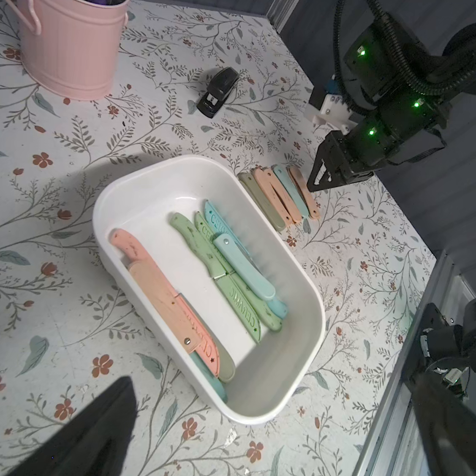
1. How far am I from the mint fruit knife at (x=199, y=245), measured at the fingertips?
0.258 m
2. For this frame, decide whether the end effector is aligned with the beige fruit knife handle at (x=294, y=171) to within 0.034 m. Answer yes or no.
no
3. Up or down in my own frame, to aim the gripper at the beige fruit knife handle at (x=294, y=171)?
down
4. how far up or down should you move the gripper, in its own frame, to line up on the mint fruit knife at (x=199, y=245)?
down: 0.080 m
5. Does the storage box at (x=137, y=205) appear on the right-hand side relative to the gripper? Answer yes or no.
no
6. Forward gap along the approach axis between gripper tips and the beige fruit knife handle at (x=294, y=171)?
0.435 m
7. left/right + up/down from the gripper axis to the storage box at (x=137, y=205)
left: 0.147 m; down: 0.029 m
